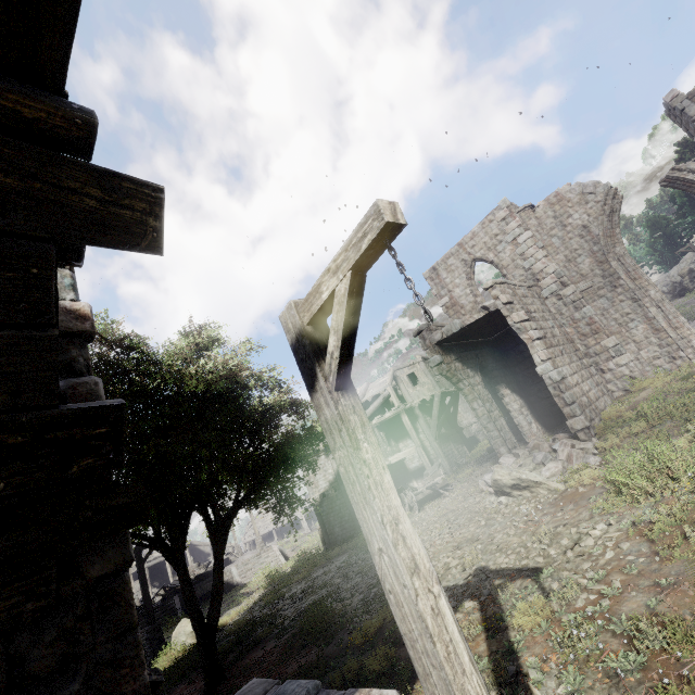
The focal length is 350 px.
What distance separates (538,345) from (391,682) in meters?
11.0

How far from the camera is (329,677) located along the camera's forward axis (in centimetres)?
648

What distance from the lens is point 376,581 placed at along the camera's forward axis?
10.4m

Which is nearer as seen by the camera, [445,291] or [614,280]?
[614,280]

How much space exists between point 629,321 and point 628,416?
5.78m

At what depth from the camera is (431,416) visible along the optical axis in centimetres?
2655

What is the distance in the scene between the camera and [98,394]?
3066mm

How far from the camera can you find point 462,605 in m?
6.58

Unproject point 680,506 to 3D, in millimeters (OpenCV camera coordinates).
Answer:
(5474, 2616, 5715)

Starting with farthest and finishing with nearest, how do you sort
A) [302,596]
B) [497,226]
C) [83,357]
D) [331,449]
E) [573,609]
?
[497,226], [302,596], [573,609], [83,357], [331,449]

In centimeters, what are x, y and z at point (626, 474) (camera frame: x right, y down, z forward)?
(587, 267, 733)

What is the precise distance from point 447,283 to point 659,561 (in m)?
16.9

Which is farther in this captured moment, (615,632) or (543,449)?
(543,449)

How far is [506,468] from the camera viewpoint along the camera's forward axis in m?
10.8

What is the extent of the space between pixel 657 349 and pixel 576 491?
9734 millimetres

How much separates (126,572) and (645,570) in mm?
6626

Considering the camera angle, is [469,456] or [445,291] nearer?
[445,291]

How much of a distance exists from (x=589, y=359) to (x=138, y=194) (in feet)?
59.7

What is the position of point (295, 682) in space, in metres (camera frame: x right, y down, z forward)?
(-0.73, 4.77, 4.95)

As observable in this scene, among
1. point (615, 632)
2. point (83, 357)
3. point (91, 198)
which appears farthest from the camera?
point (615, 632)

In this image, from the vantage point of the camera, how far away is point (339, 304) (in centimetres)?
266

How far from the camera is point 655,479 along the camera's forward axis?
6.76 metres

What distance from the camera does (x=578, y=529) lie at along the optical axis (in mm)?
6988
